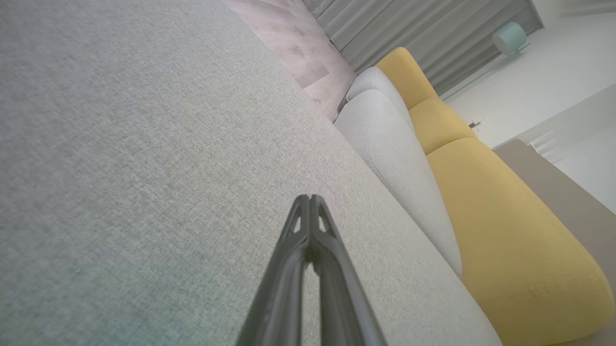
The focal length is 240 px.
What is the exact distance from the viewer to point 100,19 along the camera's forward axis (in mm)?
152

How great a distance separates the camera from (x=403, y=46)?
3.077 meters

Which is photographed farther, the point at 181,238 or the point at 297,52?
the point at 297,52

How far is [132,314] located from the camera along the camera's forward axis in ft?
0.316

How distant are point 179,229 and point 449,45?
385.6 centimetres

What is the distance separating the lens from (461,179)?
1188 mm

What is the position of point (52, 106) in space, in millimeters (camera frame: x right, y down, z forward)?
(-123, -38, 107)

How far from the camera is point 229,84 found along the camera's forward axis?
0.219 metres

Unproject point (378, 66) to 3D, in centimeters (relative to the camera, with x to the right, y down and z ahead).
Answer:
(78.2, -130.2, 257.8)

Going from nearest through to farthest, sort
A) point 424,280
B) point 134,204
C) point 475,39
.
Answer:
1. point 134,204
2. point 424,280
3. point 475,39

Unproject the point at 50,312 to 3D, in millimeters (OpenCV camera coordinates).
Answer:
(-94, 47, 80)

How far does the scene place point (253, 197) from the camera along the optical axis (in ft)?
0.557

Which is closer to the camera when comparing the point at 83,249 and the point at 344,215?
the point at 83,249

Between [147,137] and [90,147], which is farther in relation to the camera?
[147,137]

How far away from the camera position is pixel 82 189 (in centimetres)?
10.2

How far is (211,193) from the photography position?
5.81 inches

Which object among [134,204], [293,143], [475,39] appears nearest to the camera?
[134,204]

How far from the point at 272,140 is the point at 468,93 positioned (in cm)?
326.6

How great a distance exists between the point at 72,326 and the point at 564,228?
45.35 inches

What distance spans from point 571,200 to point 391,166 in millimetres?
1074

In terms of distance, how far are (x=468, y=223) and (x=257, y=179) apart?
1.049 meters

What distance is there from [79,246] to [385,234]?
0.284 m

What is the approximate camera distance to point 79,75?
12.3cm
